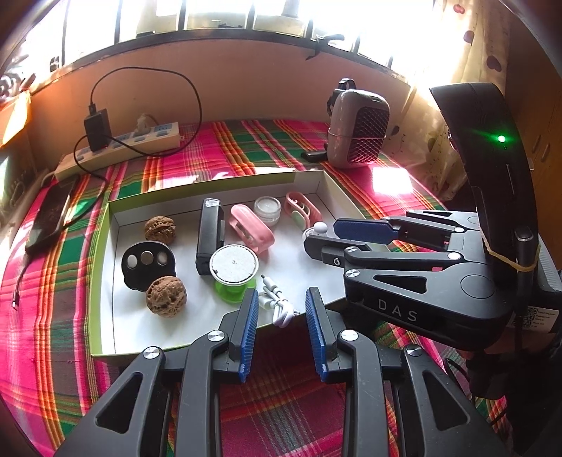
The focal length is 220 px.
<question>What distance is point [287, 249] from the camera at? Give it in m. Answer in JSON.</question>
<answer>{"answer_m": 0.202}</answer>
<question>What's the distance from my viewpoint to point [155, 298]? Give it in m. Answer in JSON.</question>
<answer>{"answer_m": 0.123}</answer>
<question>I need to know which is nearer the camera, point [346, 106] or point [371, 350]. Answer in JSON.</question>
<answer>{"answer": "point [371, 350]"}</answer>
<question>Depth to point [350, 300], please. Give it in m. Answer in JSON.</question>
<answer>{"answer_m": 0.103}</answer>
